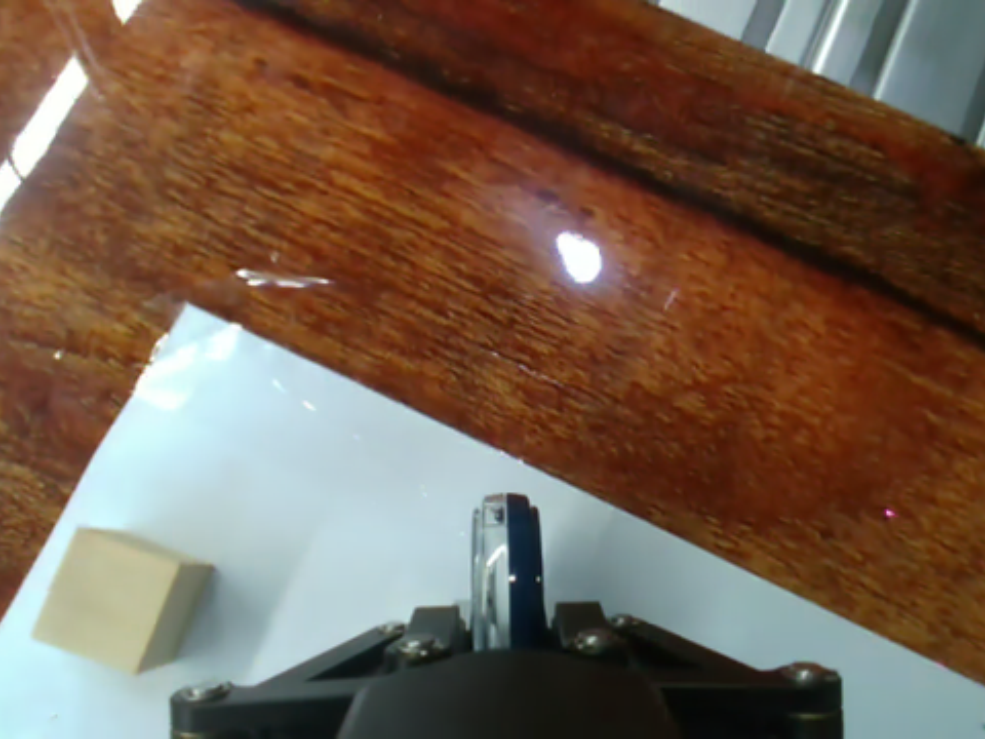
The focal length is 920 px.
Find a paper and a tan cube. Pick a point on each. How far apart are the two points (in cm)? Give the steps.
Paper: pixel (263, 469), depth ≈ 28.1 cm
Tan cube: pixel (128, 586), depth ≈ 24.4 cm
Offset in the image plane ≈ 3.6 cm
Depth offset = 28.1 − 24.4 = 3.7 cm
Total distance = √(offset in the image plane² + depth offset²) = √(3.6² + 3.7²) = 5.2 cm
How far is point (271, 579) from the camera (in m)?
0.274
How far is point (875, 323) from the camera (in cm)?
29.7
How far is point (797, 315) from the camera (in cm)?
29.7
